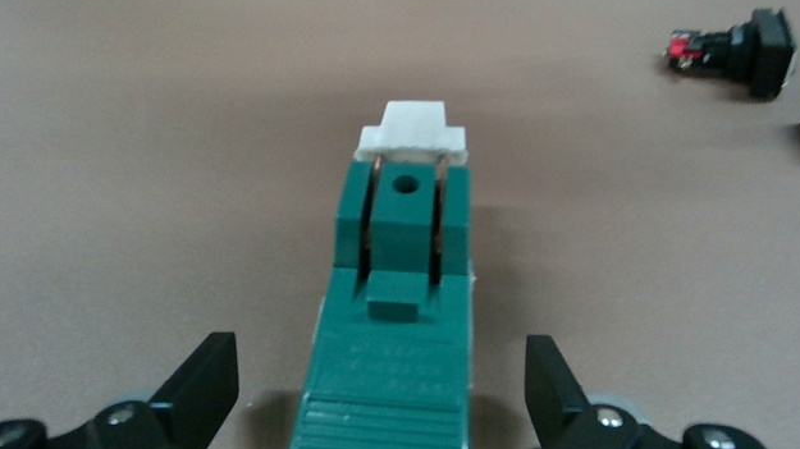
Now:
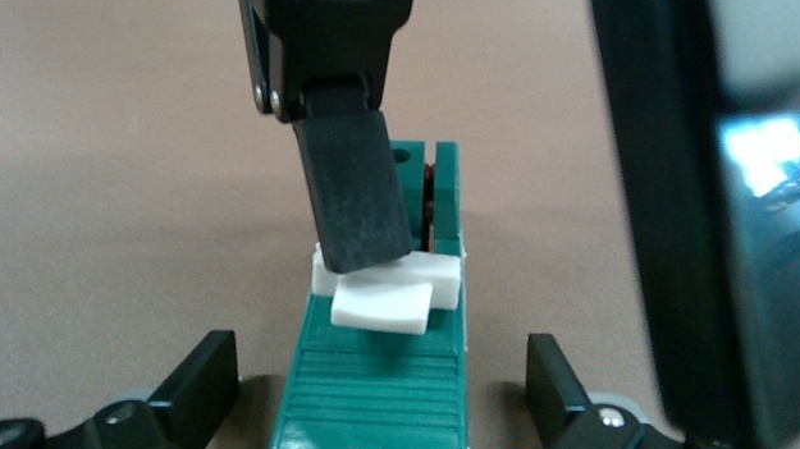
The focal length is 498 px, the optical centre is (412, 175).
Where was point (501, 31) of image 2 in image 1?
[521, 5]
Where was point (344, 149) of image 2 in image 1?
moved
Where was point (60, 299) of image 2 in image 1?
[74, 312]
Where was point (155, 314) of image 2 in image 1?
[166, 330]
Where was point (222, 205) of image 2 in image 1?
[231, 209]
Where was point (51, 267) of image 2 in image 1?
[65, 276]
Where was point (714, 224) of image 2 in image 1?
moved
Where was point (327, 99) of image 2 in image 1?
moved
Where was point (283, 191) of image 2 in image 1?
[292, 194]
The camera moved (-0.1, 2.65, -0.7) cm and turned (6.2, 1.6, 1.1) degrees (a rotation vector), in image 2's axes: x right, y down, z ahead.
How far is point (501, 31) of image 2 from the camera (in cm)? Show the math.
Match in image 1: (521, 5)
Lens distortion: small
Corrected for the turn = (521, 5) rotated by (-6.2, -1.6, -1.1) degrees = (501, 62)
Shift in y = 62 − 31 = 31 px
Pixels from centre = 62 − 175 = -113 px
Depth = (focal length × move down − pixels from centre × move ahead) / shift = (498 × 2.65 − (-113) × (-0.7)) / 31 = (1319.7 − 79.1) / 31 = 1240.6 / 31 = 40.0 cm
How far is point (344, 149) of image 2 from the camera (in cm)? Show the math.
Match in image 1: it moved, so can't triangulate
Estimated depth ≈ 11.9 cm
